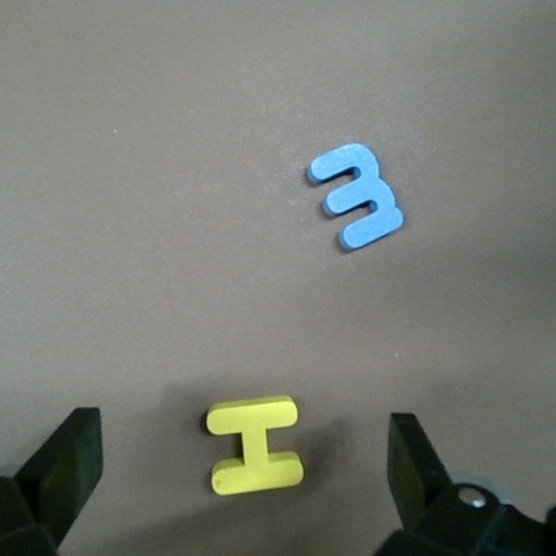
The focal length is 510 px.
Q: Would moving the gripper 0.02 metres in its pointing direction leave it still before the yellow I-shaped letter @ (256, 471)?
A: no
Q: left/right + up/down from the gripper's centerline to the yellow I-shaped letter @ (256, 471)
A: Needs 0.003 metres right and 0.016 metres down to point at the yellow I-shaped letter @ (256, 471).
